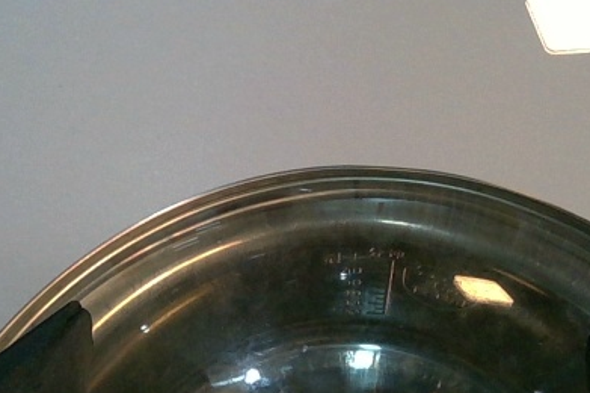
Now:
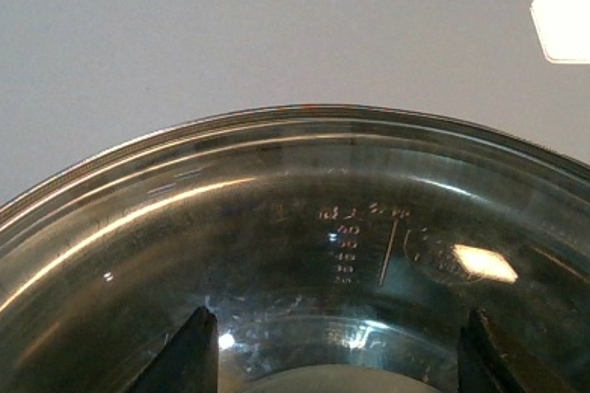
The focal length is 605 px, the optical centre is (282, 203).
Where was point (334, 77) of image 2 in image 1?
[336, 107]
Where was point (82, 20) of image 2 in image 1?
[94, 71]
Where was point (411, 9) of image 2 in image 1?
[404, 35]
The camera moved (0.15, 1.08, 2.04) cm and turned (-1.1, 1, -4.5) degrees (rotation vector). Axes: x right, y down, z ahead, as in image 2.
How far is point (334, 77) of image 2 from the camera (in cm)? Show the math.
In image 1: (336, 107)
Lens distortion: small
With the camera's turn undone = (336, 107) rotated by (1.1, -1, 4.5) degrees = (333, 99)
Shift in y = 99 - 77 = 22 px
Pixels from centre = 99 - 203 = -104 px
Depth = (focal length * move down - pixels from centre * move ahead) / shift = (605 * 1.08 - (-104) * 2.04) / 22 = (653.4 - (-212.16)) / 22 = 865.56 / 22 = 39.3 cm
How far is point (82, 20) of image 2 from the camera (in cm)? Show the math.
In image 1: (94, 71)
Lens distortion: small
With the camera's turn undone = (94, 71) rotated by (1.1, -1, 4.5) degrees = (93, 43)
Shift in y = 43 - 20 = 23 px
Pixels from centre = 43 - 203 = -160 px
Depth = (focal length * move down - pixels from centre * move ahead) / shift = (605 * 1.08 - (-160) * 2.04) / 23 = (653.4 - (-326.4)) / 23 = 979.8 / 23 = 42.6 cm
